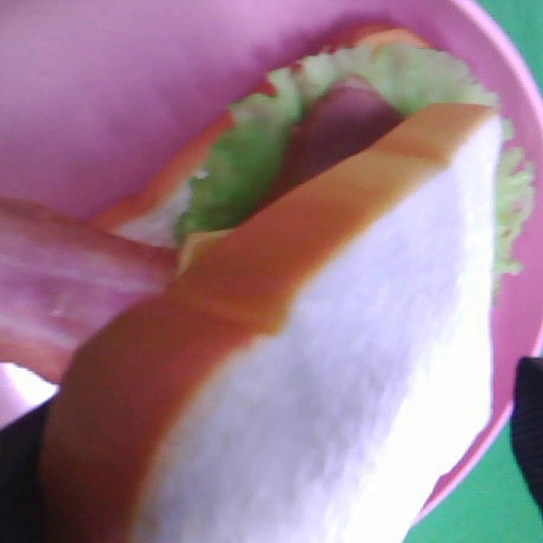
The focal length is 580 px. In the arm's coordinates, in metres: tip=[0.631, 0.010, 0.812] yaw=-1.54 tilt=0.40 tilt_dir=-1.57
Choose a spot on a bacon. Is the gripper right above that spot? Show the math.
Bacon: pixel (34, 279)
Where the gripper would land: (228, 271)
Error right in the picture ~ -0.052 m
Error up in the picture ~ 0.014 m
Picture right, in the arm's axes = (cos(yaw), sin(yaw)) = (cos(-1.54), sin(-1.54)) = (0.031, -1.000)
Picture up, in the arm's axes = (-sin(yaw), cos(yaw)) = (1.000, 0.031)
Move = error right * picture right + error up * picture up = -0.052 * (0.031, -1.000) + 0.014 * (1.000, 0.031) = (0.012, 0.052) m
Target = tip + move = (0.631, 0.010) + (0.012, 0.052) = (0.643, 0.062) m
Distance to move = sqrt(0.012**2 + 0.052**2) = 0.053 m
Lined up (within 0.02 m)? 0.053 >= 0.02, so no
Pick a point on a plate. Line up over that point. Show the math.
Plate: pixel (77, 91)
Where the gripper would land: (228, 271)
Error right in the picture ~ -0.037 m
Error up in the picture ~ 0.056 m
Picture right, in the arm's axes = (cos(yaw), sin(yaw)) = (cos(-1.54), sin(-1.54)) = (0.031, -1.000)
Picture up, in the arm's axes = (-sin(yaw), cos(yaw)) = (1.000, 0.031)
Move = error right * picture right + error up * picture up = -0.037 * (0.031, -1.000) + 0.056 * (1.000, 0.031) = (0.055, 0.039) m
Target = tip + move = (0.631, 0.010) + (0.055, 0.039) = (0.686, 0.049) m
Distance to move = sqrt(0.055**2 + 0.039**2) = 0.067 m
Lined up before moving (within 0.02 m)? 0.067 >= 0.02, so no
